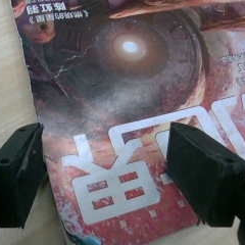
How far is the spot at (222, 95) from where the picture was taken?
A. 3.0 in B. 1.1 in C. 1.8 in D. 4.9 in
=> D
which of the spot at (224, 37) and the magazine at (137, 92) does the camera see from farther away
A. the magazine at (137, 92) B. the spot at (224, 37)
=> B
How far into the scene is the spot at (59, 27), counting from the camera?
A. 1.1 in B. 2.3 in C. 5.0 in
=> C
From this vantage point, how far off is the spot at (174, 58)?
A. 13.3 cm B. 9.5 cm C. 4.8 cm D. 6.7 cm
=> A
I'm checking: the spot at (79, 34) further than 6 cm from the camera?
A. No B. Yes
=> B
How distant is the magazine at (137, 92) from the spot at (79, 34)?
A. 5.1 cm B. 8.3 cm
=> A
